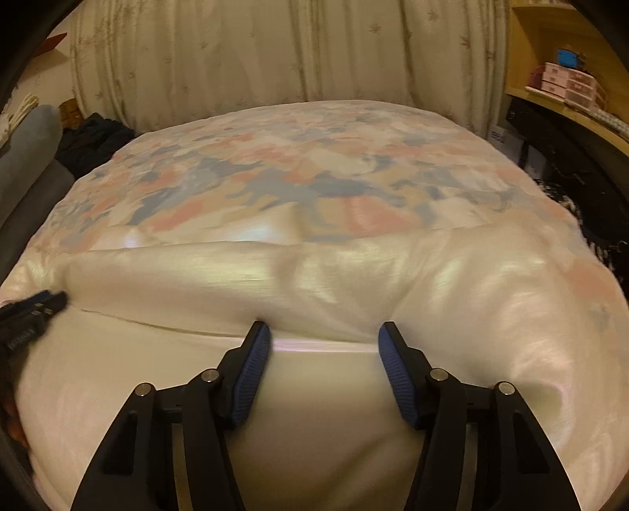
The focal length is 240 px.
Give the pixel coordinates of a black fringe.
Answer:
(582, 220)

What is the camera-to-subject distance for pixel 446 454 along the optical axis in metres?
0.041
